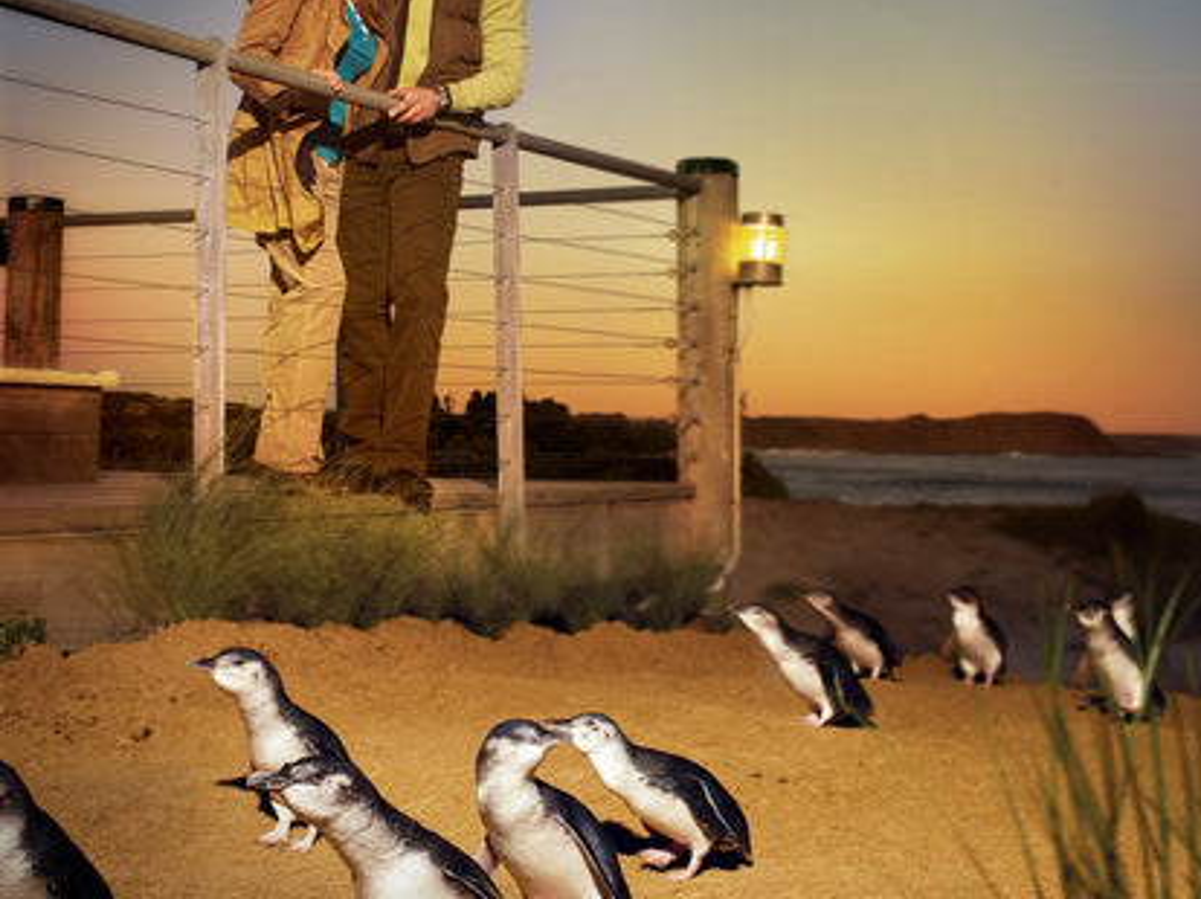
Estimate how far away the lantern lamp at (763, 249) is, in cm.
723.0
